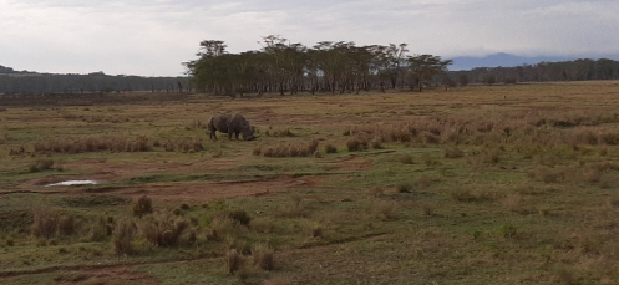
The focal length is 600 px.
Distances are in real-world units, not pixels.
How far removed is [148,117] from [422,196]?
3500 cm

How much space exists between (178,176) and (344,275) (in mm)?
9037

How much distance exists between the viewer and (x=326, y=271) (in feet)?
26.5

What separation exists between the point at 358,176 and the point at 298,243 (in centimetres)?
676

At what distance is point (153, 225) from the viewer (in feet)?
31.0

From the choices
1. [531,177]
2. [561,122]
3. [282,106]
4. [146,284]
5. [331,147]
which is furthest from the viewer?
[282,106]

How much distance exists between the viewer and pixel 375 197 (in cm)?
1296

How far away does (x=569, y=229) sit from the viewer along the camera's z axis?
10022mm

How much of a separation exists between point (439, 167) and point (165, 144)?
11429mm

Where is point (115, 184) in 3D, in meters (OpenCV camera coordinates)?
(-4.88, 1.07, 14.64)

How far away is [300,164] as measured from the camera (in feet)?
59.6

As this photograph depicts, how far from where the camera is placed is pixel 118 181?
15213mm

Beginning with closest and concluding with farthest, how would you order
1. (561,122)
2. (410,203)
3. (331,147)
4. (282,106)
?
(410,203)
(331,147)
(561,122)
(282,106)

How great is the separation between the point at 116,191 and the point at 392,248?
7.54 meters

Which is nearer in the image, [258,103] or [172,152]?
[172,152]

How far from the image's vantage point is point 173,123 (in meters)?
37.8

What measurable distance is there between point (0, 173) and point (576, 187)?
1494 centimetres

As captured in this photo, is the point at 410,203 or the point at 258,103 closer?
the point at 410,203

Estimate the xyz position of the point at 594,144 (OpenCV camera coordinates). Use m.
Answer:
(9.69, 0.05, 21.59)

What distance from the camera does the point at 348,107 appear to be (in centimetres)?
5172

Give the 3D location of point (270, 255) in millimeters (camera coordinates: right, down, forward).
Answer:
(-539, 1540, 8201)

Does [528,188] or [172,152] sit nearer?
[528,188]

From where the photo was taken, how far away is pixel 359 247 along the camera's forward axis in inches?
362
